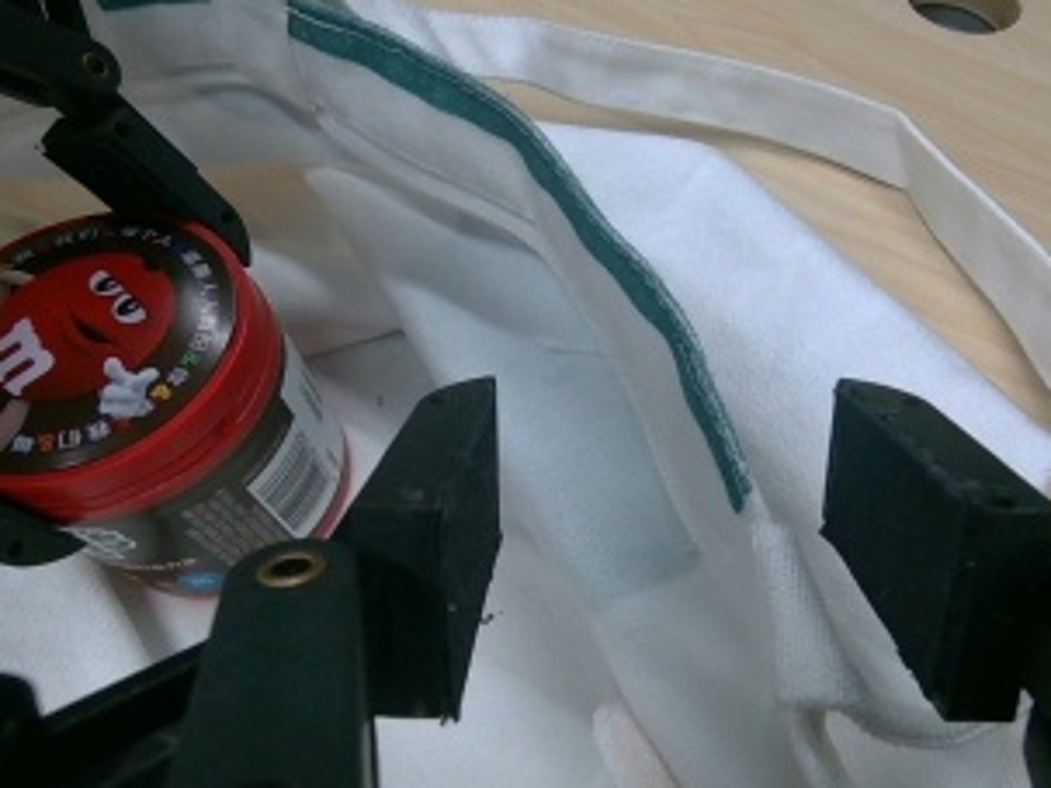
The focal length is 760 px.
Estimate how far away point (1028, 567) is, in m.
0.071
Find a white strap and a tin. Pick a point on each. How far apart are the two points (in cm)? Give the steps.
White strap: pixel (622, 74), depth ≈ 26.2 cm
Tin: pixel (105, 397), depth ≈ 13.5 cm
Offset across the image ≈ 14.7 cm
Depth offset = 26.2 − 13.5 = 12.7 cm
Total distance = √(offset across the image² + depth offset²) = √(14.7² + 12.7²) = 19.4 cm
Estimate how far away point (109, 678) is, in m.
0.170
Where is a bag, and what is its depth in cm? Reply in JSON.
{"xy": [570, 258], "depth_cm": 15.0}
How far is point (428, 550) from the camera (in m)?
0.071
